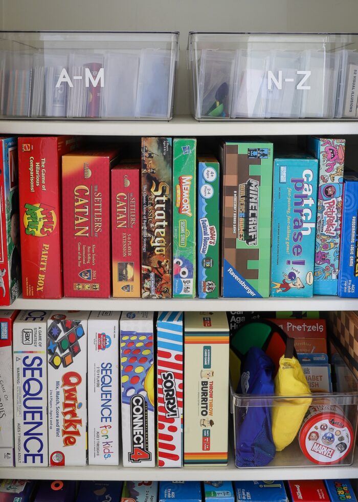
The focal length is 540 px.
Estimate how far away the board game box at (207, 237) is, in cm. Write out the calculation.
Edges: (209, 157), (208, 298)
True span ≈ 28.9 cm
Apparent span = sqrt((209 - 208)^2 + (298 - 157)^2) = 141 px
Depth = focal length * true span / apparent span = 540 * 28.9 / 141 = 110.7 cm
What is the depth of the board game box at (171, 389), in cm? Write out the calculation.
Edges: (169, 311), (169, 467)
True span ≈ 33.6 cm
Apparent span = 467 - 311 = 156 px
Depth = focal length * true span / apparent span = 540 * 33.6 / 156 = 116.3 cm
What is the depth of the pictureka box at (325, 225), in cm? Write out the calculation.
Edges: (326, 137), (326, 295)
True span ≈ 32.5 cm
Apparent span = 295 - 137 = 158 px
Depth = focal length * true span / apparent span = 540 * 32.5 / 158 = 111.1 cm
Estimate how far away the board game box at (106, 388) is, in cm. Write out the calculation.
Edges: (104, 311), (102, 465)
True span ≈ 33.4 cm
Apparent span = sqrt((104 - 102)^2 + (465 - 311)^2) = 154 px
Depth = focal length * true span / apparent span = 540 * 33.4 / 154 = 117.1 cm
